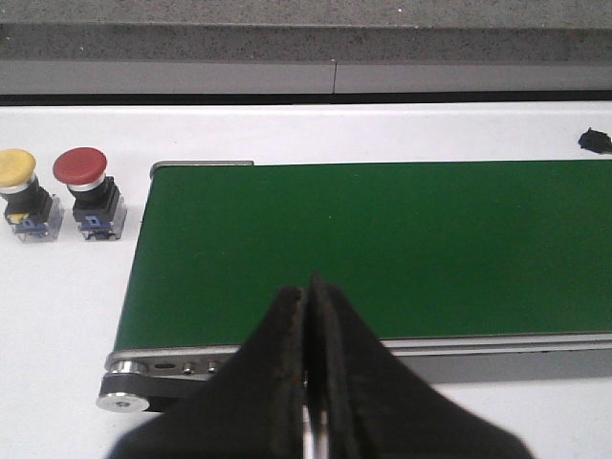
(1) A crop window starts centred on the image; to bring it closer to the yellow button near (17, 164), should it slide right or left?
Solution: left
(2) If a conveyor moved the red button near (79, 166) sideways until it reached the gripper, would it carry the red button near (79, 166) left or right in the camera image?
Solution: right
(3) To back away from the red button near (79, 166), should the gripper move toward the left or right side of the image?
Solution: right
